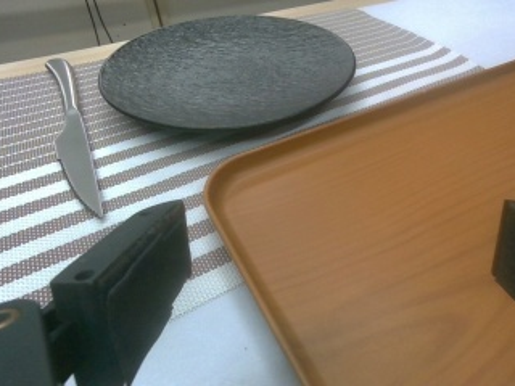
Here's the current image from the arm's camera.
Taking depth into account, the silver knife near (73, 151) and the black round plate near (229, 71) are 14 cm apart.
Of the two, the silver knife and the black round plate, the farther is the black round plate.
